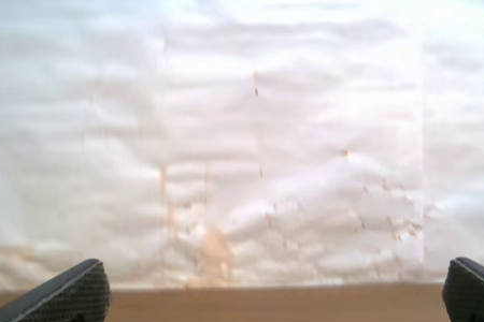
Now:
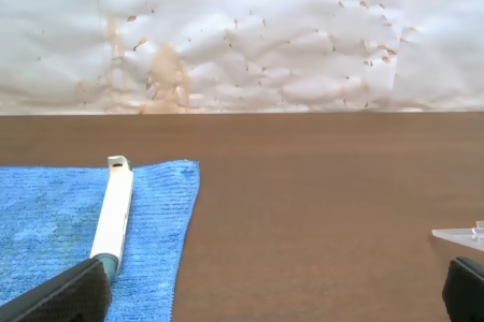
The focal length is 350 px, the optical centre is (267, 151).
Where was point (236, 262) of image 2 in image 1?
out of view
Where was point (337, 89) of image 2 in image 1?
[369, 262]
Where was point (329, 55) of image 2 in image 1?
[359, 231]
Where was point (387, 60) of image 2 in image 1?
[414, 234]
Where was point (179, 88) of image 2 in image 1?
[223, 264]
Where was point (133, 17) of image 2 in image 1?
[189, 205]
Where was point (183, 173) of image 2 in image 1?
out of view
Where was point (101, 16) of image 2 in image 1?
[163, 205]
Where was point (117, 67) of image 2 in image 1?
[171, 246]
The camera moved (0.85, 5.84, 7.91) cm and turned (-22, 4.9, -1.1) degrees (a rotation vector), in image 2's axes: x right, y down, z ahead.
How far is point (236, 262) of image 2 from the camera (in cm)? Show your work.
In image 1: out of view, so can't triangulate
Depth: about 32.4 cm
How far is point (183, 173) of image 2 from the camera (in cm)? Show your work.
In image 1: out of view, so can't triangulate
Depth: about 43.8 cm
